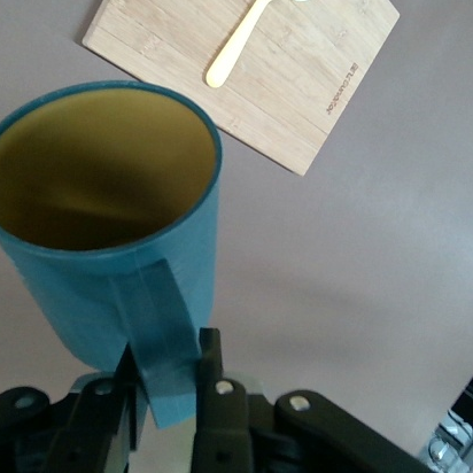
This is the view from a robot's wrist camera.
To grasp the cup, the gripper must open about 7 cm.
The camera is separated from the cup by 18 cm.
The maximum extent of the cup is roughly 10 cm.
